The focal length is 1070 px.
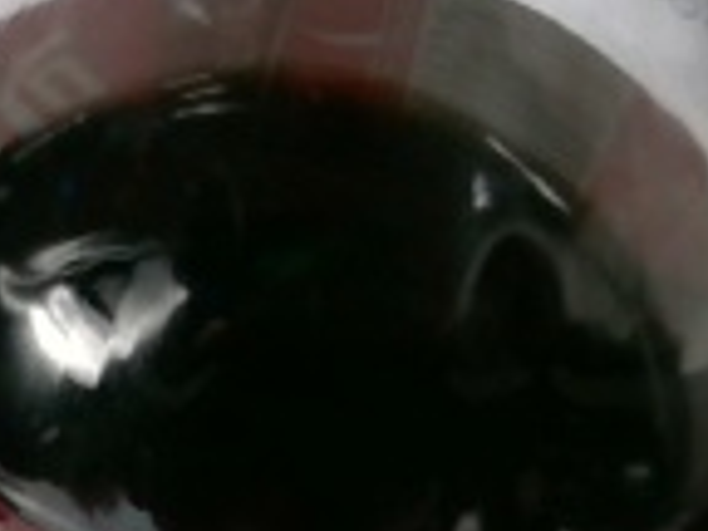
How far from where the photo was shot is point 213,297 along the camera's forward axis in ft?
0.21

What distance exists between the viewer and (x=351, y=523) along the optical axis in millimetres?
63

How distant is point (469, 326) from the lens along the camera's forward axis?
2.61 inches

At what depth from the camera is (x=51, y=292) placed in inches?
2.56

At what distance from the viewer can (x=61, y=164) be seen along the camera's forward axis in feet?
0.22

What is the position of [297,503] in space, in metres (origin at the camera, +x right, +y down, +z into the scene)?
(-0.004, 0.014, 0.063)

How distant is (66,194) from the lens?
6.6cm

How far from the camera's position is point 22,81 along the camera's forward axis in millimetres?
68

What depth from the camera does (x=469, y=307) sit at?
67 millimetres

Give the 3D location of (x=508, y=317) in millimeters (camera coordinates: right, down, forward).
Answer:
(9, 3, 67)

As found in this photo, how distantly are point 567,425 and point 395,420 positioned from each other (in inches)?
0.44

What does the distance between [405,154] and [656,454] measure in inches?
0.99

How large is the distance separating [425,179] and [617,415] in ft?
0.06

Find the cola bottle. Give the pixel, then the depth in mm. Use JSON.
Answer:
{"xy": [312, 322], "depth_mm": 65}
